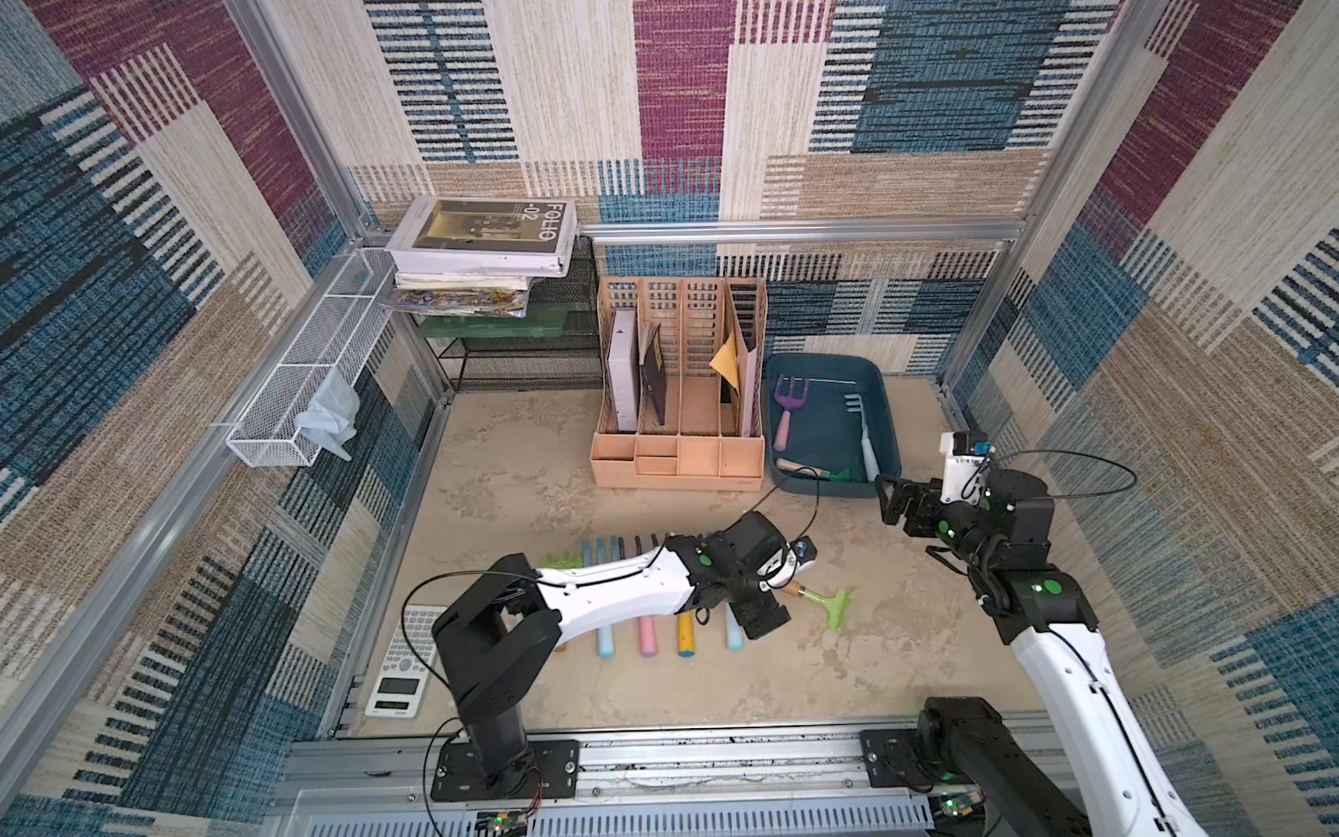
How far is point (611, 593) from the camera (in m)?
0.520
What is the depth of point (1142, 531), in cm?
76.1
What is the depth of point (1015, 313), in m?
1.034
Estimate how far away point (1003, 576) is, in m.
0.542
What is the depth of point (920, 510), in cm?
67.1
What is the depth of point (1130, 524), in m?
0.781
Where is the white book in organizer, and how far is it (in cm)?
(623, 356), 98.8 cm
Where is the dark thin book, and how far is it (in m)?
(653, 361), 1.127 m
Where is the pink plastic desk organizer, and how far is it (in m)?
(705, 448), 1.025 m
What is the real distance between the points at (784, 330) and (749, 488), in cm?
37.7
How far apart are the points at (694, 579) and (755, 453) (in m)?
0.468
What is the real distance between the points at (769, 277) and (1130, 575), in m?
0.770
